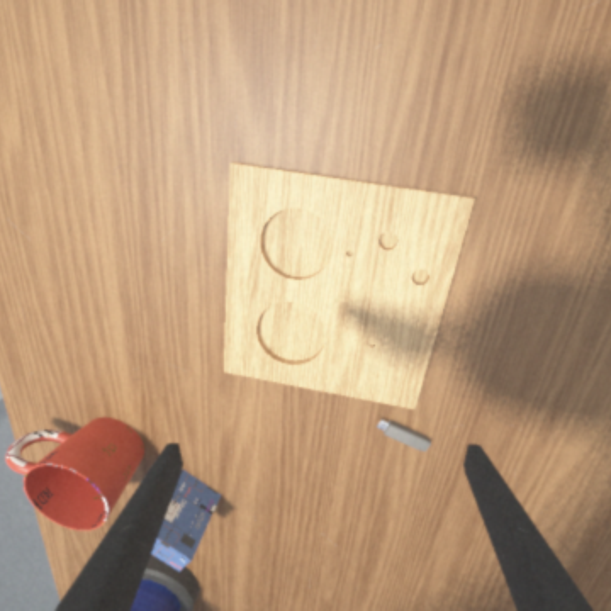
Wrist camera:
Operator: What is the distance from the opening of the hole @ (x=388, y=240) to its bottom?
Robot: about 0.5cm
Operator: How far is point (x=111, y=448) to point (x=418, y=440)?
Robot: about 24.8cm
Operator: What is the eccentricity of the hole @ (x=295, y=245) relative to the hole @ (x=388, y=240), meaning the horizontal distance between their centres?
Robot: about 5.9cm
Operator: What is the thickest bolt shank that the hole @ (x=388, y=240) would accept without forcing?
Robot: about 1.2cm
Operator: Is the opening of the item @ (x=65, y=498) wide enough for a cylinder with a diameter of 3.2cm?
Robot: yes
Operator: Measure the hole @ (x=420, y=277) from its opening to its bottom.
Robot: about 0.6cm
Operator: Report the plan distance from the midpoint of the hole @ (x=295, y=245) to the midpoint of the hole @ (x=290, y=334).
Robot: about 6.5cm
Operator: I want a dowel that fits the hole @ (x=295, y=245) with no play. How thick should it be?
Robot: about 4.7cm
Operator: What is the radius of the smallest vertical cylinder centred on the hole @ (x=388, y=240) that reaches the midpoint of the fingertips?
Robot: about 4.2cm
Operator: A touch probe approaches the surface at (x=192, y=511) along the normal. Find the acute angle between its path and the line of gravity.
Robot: about 90 deg
